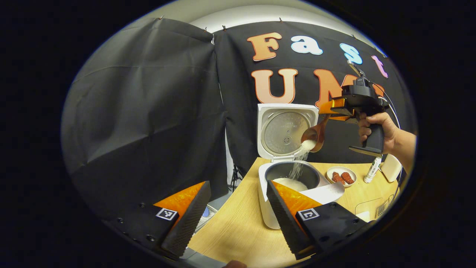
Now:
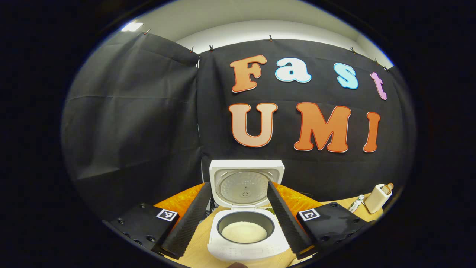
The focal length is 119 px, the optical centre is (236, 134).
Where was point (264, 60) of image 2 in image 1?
[279, 36]
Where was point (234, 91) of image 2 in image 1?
[255, 59]
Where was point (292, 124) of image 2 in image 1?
[311, 86]
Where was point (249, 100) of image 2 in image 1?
[270, 66]
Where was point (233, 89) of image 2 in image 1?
[254, 58]
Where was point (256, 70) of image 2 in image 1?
[274, 44]
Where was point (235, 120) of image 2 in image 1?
[258, 83]
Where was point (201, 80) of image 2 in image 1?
[220, 53]
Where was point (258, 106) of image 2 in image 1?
[279, 71]
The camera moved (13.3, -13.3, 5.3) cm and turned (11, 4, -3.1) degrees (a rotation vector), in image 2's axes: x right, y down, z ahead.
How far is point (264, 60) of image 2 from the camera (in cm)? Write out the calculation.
Match in image 1: (279, 36)
Lens distortion: too large to triangulate
Estimated depth ≈ 68.9 cm
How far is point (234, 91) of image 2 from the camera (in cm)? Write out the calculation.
Match in image 1: (255, 59)
Lens distortion: too large to triangulate
Estimated depth ≈ 80.7 cm
